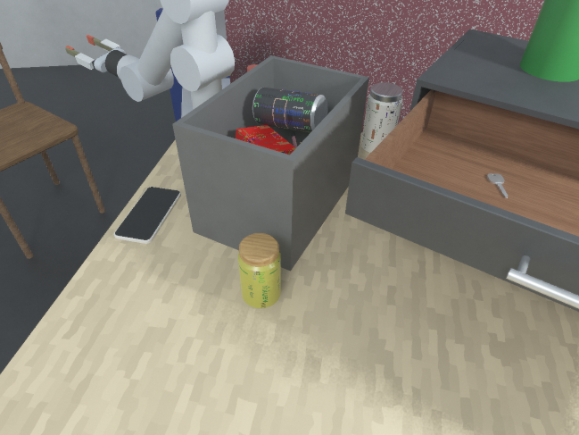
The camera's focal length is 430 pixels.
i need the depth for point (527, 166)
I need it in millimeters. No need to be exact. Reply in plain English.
Roughly 619 millimeters from the viewpoint.
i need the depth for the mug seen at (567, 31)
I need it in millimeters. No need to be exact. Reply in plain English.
Roughly 587 millimeters from the viewpoint.
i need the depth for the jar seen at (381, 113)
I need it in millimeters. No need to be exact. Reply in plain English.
Roughly 911 millimeters from the viewpoint.
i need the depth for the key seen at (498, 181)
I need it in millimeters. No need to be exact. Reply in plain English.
Roughly 586 millimeters from the viewpoint.
